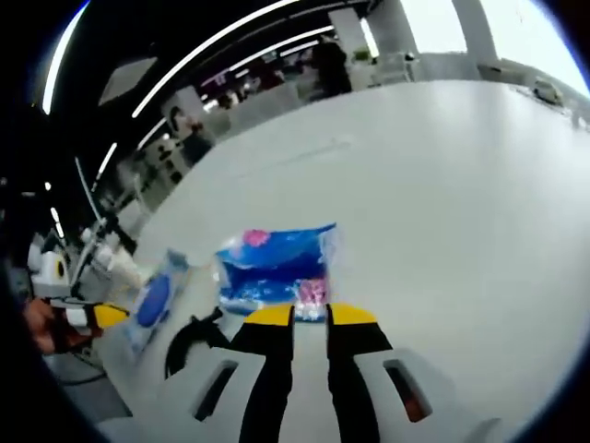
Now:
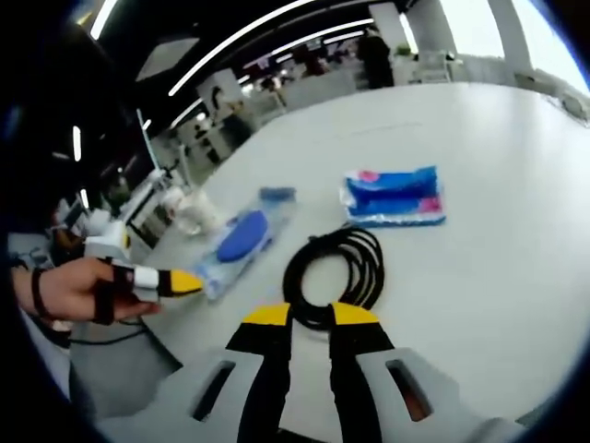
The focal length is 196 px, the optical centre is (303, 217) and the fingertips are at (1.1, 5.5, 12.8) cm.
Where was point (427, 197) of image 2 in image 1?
[309, 279]
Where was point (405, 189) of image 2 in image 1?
[281, 267]
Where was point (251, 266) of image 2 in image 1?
[155, 334]
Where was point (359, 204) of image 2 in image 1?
[233, 283]
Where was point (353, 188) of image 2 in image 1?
[227, 265]
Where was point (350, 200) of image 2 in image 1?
[224, 279]
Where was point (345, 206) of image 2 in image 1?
[219, 284]
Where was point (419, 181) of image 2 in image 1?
[296, 259]
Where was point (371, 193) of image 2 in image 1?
[244, 271]
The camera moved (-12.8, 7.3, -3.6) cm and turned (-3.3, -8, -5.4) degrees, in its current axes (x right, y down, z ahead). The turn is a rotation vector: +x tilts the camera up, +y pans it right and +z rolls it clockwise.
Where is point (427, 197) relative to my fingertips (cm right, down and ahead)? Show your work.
Match in image 1: (309, 279)
Lens distortion: too large to triangulate
Depth by eye ≈ 21.1 cm
Right of the camera ≈ 15.6 cm
Down from the camera ≈ -2.4 cm
Offset = (right, down, depth) - fingertips = (15.6, -2.4, 21.1) - (1.1, 5.5, 12.8) = (14.5, -7.9, 8.3) cm
Between the fingers? no
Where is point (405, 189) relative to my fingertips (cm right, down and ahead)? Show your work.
Match in image 1: (281, 267)
Lens distortion: too large to triangulate
Depth by eye ≈ 22.2 cm
Right of the camera ≈ 12.8 cm
Down from the camera ≈ -3.5 cm
Offset = (right, down, depth) - fingertips = (12.8, -3.5, 22.2) - (1.1, 5.5, 12.8) = (11.7, -9.0, 9.4) cm
Between the fingers? no
